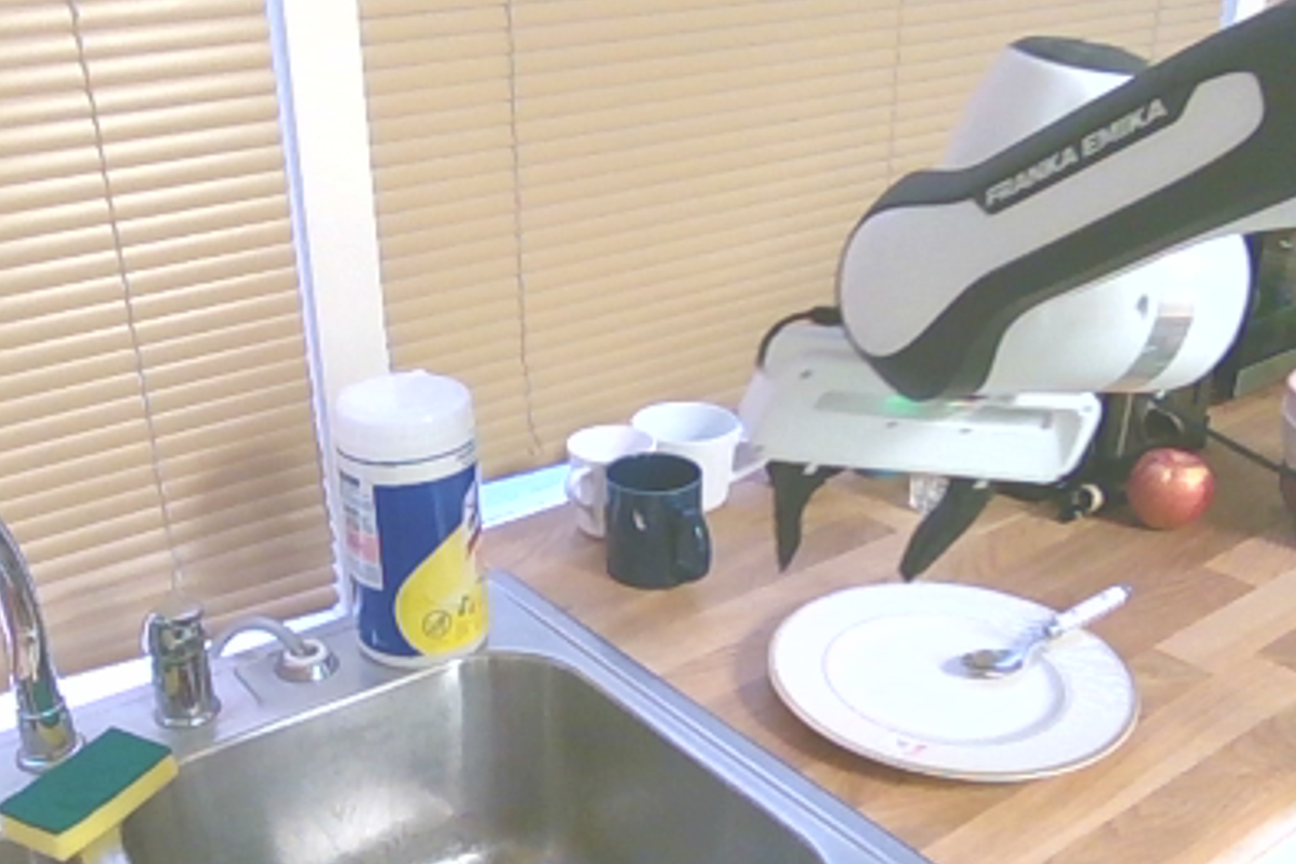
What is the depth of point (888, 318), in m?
0.56
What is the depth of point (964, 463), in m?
0.76
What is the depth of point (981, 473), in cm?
76.4
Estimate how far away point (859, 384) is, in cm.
72.0
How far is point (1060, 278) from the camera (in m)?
0.49
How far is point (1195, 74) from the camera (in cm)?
43.6
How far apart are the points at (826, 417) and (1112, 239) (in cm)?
27.6
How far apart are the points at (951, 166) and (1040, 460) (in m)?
0.21
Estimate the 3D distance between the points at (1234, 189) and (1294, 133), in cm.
2.5
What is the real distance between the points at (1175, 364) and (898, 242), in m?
0.14
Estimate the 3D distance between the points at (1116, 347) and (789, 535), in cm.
27.4
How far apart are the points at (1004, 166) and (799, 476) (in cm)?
28.8
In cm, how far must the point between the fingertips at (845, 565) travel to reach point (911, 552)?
4.3
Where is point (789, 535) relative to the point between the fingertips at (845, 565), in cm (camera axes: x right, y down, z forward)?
-4.4, -2.1, -3.3
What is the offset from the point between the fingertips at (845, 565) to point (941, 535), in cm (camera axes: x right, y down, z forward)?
5.0, -2.1, -3.1
